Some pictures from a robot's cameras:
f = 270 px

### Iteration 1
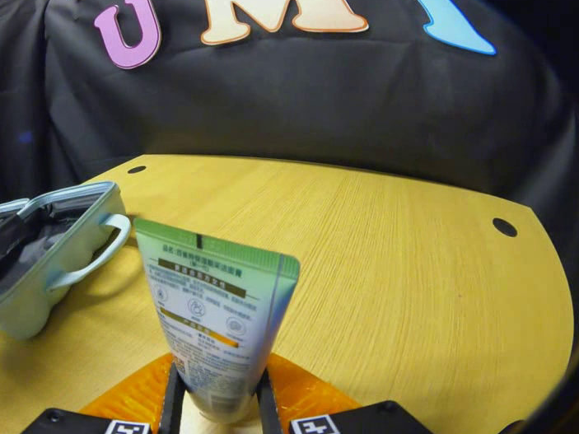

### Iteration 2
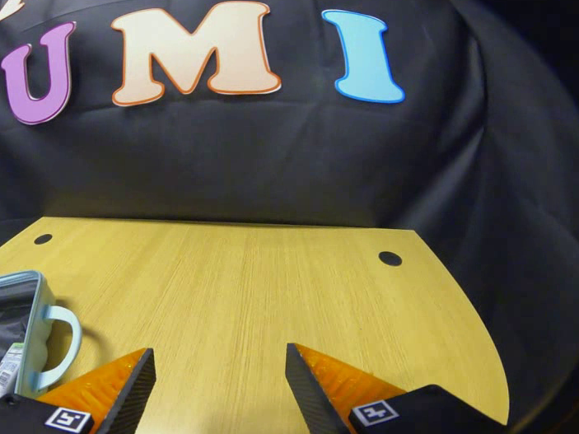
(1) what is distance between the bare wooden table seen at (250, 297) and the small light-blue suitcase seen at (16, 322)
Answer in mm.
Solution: ~419 millimeters
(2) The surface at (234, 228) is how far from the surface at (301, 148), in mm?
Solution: ~266 millimeters
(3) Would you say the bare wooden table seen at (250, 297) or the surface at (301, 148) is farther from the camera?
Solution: the surface at (301, 148)
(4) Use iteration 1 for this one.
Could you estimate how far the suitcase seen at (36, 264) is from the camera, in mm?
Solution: ~175 millimeters
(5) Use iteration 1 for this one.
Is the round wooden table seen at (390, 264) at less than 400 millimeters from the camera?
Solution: yep
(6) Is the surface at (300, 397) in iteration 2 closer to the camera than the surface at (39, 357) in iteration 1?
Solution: yep
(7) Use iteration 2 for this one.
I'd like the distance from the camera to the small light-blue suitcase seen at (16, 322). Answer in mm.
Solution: ~213 millimeters
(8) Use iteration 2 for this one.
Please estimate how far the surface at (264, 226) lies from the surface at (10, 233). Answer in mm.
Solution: ~847 millimeters
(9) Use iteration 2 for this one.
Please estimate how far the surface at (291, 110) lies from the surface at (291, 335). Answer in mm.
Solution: ~495 millimeters
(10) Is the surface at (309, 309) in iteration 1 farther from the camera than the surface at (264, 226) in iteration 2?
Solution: nope
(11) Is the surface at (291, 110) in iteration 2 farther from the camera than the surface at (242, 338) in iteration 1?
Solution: yep
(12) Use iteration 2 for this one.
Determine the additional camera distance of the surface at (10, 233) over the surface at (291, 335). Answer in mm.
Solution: ~139 millimeters
